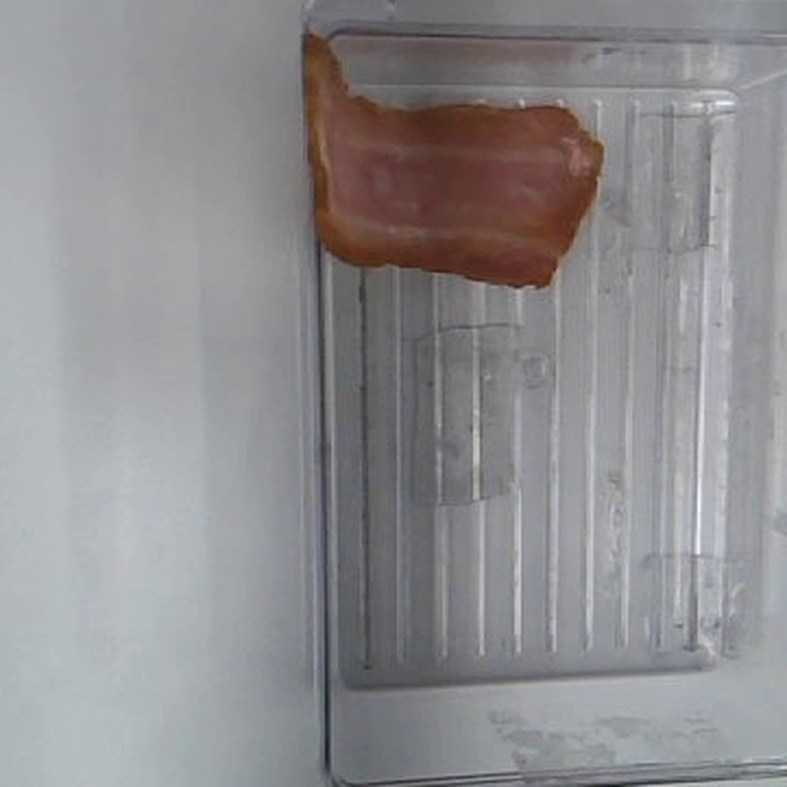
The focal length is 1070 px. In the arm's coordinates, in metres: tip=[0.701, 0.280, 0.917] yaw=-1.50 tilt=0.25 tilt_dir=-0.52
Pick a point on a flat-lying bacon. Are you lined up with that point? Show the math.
Flat-lying bacon: pixel (474, 190)
Spot straight below the gripper: (292, 389)
Error right in the image: about 0.050 m
Error up in the image: about 0.056 m
Image right, in the arm's axes = (cos(yaw), sin(yaw)) = (cos(-1.50), sin(-1.50)) = (0.071, -0.997)
Image up, in the arm's axes = (-sin(yaw), cos(yaw)) = (0.997, 0.071)
Move = error right * image right + error up * image up = 0.050 * (0.071, -0.997) + 0.056 * (0.997, 0.071) = (0.059, -0.046) m
Target = tip + move = (0.701, 0.280) + (0.059, -0.046) = (0.760, 0.234) m
Length of the move = sqrt(0.059^2 + (-0.046)^2) = 0.075 m
Lined up (within 0.02 m)? 0.075 >= 0.02, so no
